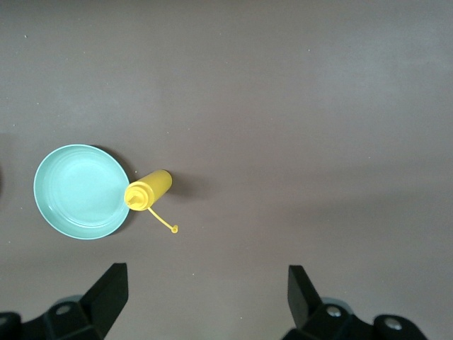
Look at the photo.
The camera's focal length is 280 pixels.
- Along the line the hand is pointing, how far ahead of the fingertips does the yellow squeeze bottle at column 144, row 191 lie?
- 258 millimeters ahead.
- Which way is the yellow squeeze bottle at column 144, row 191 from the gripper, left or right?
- Easy: left.
